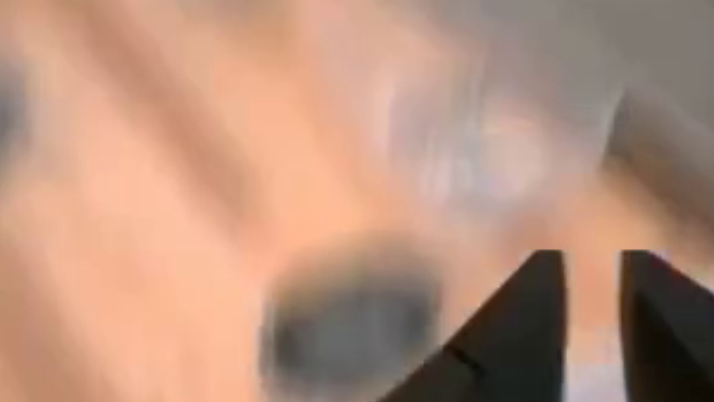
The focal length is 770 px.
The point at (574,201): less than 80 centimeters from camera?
yes
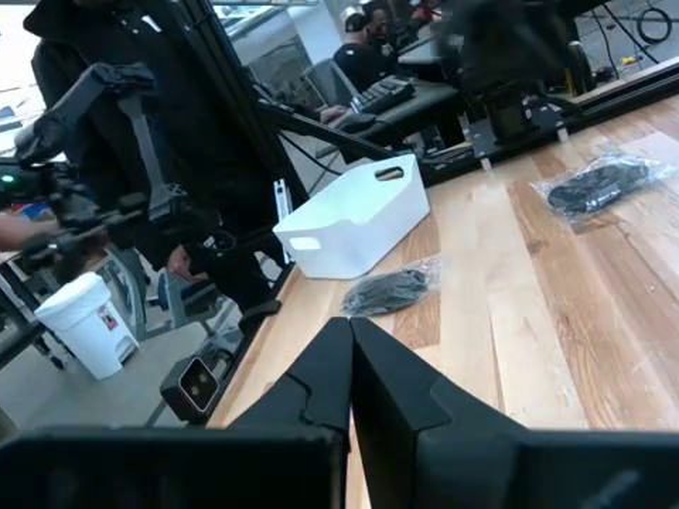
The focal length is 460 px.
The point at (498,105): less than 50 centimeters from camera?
no
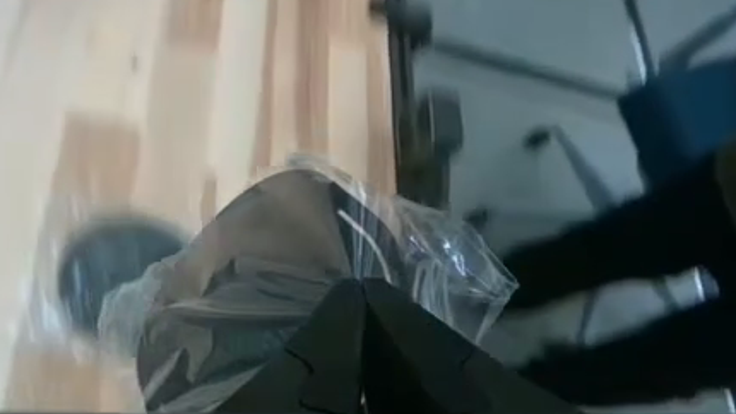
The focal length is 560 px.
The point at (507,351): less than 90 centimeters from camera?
no
